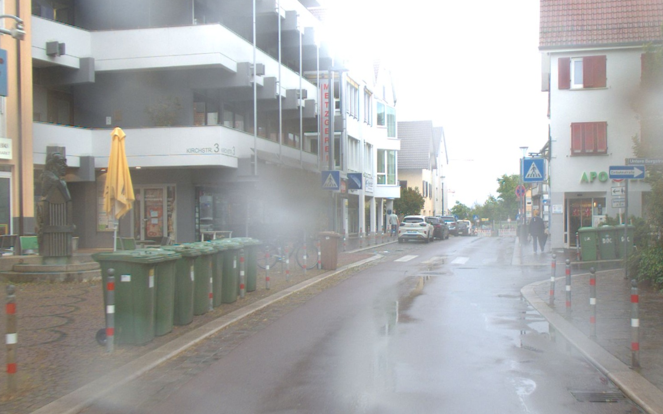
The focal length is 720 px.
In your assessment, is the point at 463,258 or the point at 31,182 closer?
the point at 31,182

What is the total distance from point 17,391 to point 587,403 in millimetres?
4826

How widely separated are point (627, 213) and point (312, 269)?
48.3 feet

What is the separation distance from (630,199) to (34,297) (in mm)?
20394

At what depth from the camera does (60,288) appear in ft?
50.4

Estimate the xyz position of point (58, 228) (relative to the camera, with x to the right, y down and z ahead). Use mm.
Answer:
(-6131, 465, 16727)

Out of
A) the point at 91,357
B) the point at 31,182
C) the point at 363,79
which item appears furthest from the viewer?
the point at 363,79

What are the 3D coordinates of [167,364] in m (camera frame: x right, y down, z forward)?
(-1.75, 1.61, 7.86)

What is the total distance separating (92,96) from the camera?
29731 millimetres

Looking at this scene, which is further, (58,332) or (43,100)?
(43,100)

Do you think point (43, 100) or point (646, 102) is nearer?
point (646, 102)

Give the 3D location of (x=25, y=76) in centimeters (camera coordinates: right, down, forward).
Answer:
(-1018, -415, 2495)

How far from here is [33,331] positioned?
9.86 metres

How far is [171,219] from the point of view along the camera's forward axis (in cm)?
2879

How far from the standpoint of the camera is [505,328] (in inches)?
418

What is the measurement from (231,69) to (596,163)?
15.0 m

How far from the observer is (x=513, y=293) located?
50.6 feet

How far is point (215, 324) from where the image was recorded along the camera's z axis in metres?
10.6

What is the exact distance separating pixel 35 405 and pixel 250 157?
2363 centimetres

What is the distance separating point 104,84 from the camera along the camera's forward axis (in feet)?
97.1

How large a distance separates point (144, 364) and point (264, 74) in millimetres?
22862

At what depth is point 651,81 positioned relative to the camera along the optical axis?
24.9 m

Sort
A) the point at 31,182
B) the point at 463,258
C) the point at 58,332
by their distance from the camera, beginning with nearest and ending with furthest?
1. the point at 58,332
2. the point at 31,182
3. the point at 463,258
